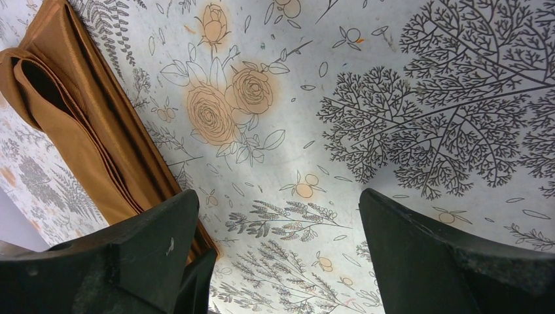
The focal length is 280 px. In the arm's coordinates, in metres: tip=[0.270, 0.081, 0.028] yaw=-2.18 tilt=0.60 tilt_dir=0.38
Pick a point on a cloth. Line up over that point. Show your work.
Cloth: at (60, 88)
Where the gripper would land: (300, 170)
Offset right in the picture ≈ -0.226 m
Offset up in the picture ≈ 0.019 m
Picture right, in the arm's axes = (cos(yaw), sin(yaw)) = (cos(-2.18), sin(-2.18)) = (-0.572, -0.820)
Picture up, in the arm's axes = (-sin(yaw), cos(yaw)) = (0.820, -0.572)
Move = offset right * picture right + offset up * picture up = -0.226 * (-0.572, -0.820) + 0.019 * (0.820, -0.572) = (0.145, 0.174) m
Target = tip + move = (0.270, 0.081) + (0.145, 0.174) = (0.415, 0.255) m
Length of the move = sqrt(0.145^2 + 0.174^2) = 0.226 m
Lined up before moving (within 0.02 m)? 0.226 >= 0.02, so no
